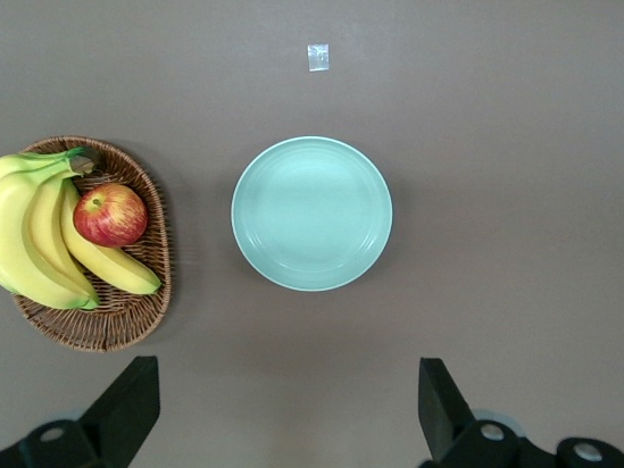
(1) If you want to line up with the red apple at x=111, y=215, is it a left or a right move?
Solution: left
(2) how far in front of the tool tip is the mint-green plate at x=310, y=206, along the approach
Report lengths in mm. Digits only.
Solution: 401
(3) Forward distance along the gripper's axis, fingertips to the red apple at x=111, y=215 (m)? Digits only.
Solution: 0.327
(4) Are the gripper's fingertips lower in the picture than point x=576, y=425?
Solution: no
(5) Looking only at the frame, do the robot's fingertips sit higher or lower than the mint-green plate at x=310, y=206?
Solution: lower
